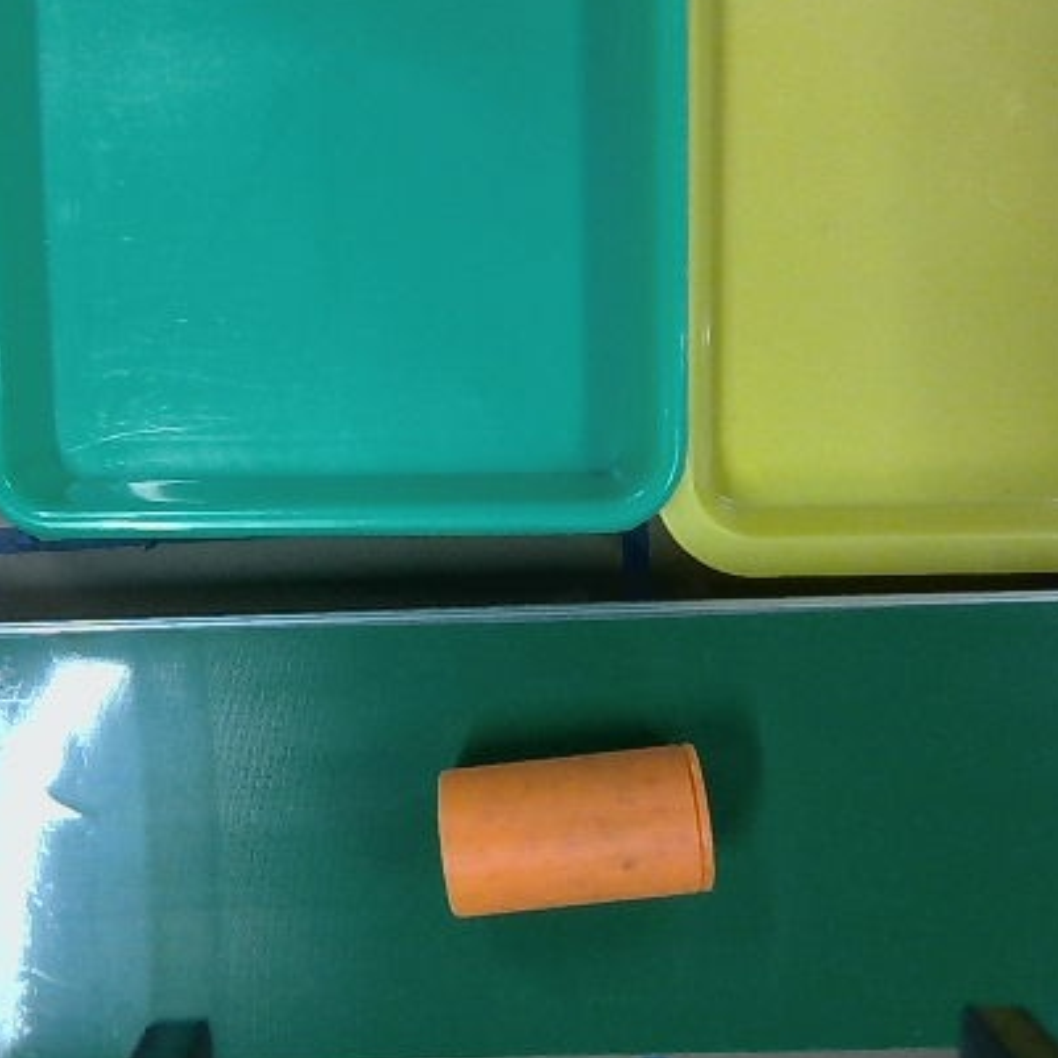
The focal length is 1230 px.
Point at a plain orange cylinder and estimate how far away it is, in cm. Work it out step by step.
Location: (584, 829)
Opposite edges: (440, 845), (708, 816)
Apparent size = √((708 - 440)² + (845 - 816)²) = 270 px
Physical size ≈ 8.3 cm
Distance = focal length × physical size / apparent size = 1230 × 8.3 / 270 = 37.8 cm
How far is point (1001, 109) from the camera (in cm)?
44.0
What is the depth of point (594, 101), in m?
0.438
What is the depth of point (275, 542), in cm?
46.4
